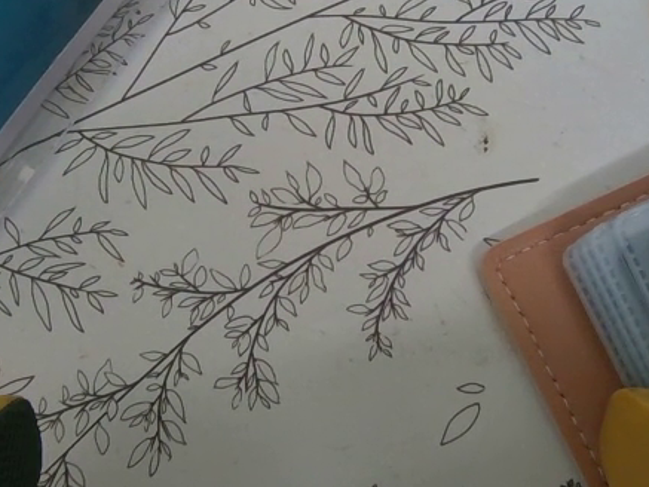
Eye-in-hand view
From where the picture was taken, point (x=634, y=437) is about 0.088 meters away.
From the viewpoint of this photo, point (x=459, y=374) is 0.105 meters away.
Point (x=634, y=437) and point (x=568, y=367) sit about 0.015 meters from each other.
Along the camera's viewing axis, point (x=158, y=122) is 0.116 meters out.
